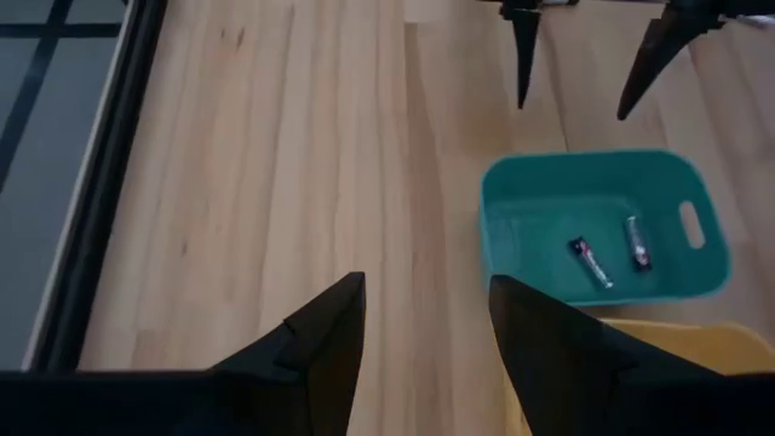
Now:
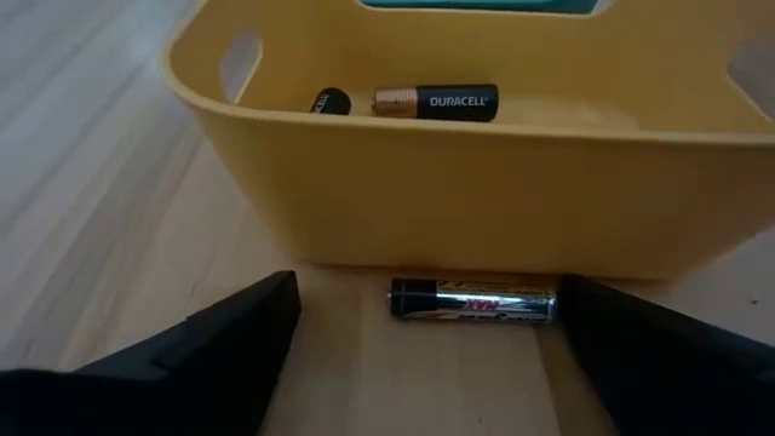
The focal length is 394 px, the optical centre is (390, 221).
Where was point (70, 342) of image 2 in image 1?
out of view
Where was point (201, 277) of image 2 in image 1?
out of view
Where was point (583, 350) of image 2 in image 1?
on the gripper
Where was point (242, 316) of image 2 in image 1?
on the gripper
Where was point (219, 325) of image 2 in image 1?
on the gripper
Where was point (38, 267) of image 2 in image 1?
out of view
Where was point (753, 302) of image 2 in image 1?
out of view
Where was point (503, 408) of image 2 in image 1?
out of view
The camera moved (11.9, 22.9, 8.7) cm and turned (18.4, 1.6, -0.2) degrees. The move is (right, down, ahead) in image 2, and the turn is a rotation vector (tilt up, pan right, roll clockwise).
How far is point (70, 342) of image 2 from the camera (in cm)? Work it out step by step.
Match in image 1: out of view, so can't triangulate
Depth ≈ 9.2 cm
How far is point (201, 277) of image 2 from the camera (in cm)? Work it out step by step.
Match in image 1: out of view, so can't triangulate
Depth ≈ 10.3 cm
